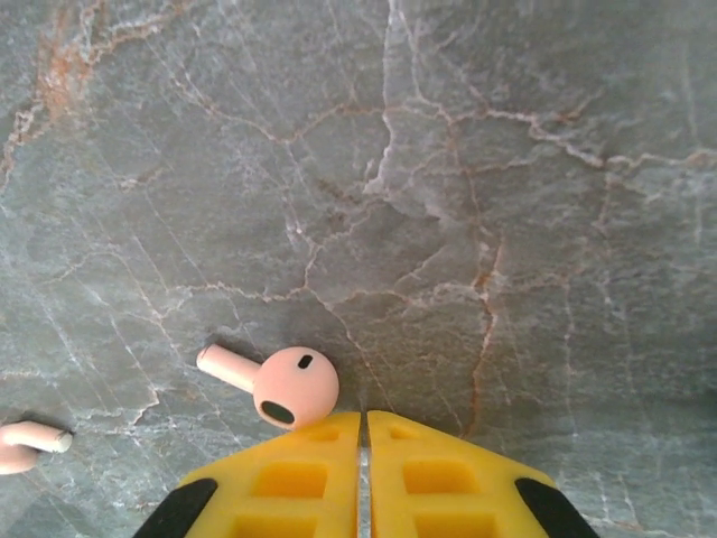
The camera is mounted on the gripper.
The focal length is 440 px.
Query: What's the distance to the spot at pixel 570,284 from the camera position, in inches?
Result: 2.7 in.
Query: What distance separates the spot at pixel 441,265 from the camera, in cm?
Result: 7.3 cm.
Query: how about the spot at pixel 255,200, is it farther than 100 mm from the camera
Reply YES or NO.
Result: NO.
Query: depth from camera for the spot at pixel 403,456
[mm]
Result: 70 mm.
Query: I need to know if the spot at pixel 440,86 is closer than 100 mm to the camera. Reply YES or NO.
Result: YES.
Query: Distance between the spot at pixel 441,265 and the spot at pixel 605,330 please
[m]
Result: 0.028 m.
